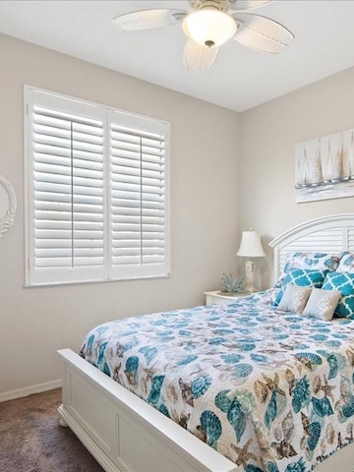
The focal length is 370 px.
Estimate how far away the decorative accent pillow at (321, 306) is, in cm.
254.7
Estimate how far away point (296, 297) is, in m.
2.746
